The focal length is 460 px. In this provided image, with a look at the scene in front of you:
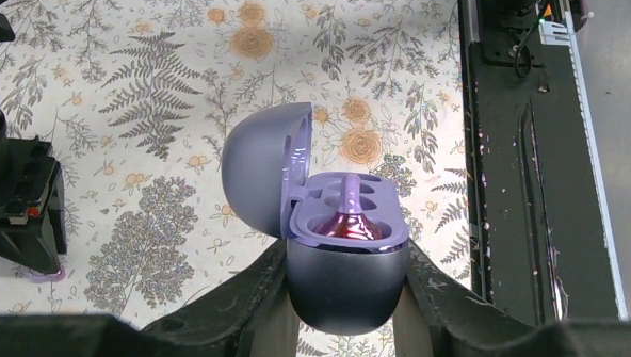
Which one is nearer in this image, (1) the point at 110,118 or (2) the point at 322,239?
(2) the point at 322,239

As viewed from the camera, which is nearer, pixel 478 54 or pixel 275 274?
pixel 275 274

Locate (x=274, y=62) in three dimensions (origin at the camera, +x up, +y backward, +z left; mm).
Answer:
(126, -505, 43)

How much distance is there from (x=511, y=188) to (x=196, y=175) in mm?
311

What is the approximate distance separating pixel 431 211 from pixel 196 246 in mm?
221

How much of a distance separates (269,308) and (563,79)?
0.520 metres

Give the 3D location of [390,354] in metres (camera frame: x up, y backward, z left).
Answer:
(-0.150, -0.385, -0.065)

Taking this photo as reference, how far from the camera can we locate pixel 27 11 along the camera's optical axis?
1.729 ft

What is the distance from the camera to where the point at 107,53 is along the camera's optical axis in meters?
0.506

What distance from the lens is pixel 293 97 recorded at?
0.488m

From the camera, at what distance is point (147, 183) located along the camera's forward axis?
1.463 feet

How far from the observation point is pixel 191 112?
47.9 centimetres

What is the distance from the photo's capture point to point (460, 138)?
0.470 metres

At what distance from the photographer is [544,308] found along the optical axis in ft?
1.310

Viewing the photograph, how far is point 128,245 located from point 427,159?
295 mm

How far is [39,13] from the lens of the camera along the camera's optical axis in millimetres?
526

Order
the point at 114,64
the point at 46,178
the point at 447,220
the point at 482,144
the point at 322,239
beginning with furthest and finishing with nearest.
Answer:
the point at 114,64
the point at 482,144
the point at 447,220
the point at 46,178
the point at 322,239

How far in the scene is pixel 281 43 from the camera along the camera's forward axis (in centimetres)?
51.6

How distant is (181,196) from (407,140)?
22.9cm

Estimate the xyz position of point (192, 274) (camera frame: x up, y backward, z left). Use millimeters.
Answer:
(-85, -412, 107)

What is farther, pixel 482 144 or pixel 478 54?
pixel 478 54

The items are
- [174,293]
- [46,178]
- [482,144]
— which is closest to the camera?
[46,178]

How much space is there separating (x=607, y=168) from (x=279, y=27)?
1.271ft
